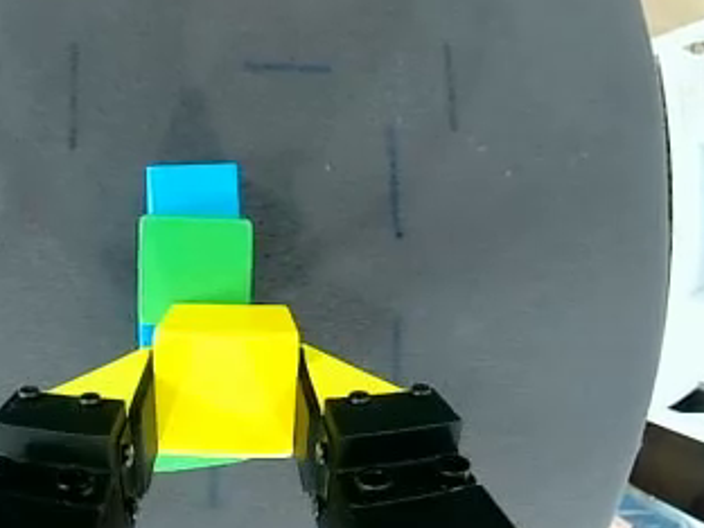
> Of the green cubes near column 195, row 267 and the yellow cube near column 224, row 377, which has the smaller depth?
Should be the yellow cube.
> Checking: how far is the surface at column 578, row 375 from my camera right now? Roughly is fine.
I'd say 248 millimeters.
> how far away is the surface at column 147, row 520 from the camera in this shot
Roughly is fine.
The depth is 180 millimeters.
